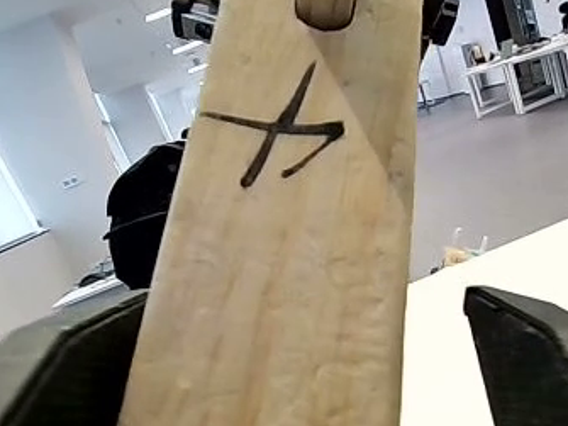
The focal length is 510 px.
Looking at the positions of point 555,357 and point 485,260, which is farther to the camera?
point 485,260

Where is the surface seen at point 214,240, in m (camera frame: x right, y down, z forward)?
(-0.010, 0.004, 0.078)

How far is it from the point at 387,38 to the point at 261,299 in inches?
1.92

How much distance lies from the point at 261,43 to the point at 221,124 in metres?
0.016

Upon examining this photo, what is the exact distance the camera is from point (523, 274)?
677mm

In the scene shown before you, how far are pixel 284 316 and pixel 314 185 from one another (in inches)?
0.83

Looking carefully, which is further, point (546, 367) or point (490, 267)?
point (490, 267)

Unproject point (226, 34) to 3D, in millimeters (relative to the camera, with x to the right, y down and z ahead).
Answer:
(-10, -30, 92)

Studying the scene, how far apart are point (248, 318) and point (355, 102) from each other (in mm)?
39

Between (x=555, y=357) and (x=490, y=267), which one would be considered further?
(x=490, y=267)

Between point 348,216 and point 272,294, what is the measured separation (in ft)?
0.055

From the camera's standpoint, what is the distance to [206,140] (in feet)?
0.279

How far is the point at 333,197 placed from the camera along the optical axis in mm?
80

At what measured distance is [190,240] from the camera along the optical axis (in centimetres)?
7.9

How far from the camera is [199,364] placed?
0.235ft

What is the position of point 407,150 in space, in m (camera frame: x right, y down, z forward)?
(0.020, -0.010, 0.084)

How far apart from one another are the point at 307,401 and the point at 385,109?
0.047 meters

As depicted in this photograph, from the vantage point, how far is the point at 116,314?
7.7 cm

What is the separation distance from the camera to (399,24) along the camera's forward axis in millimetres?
91

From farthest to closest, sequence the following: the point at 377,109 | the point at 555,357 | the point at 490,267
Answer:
the point at 490,267 > the point at 377,109 > the point at 555,357

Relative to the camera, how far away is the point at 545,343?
6.6 centimetres

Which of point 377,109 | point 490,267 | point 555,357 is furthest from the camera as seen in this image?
point 490,267

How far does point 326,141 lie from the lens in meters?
0.083
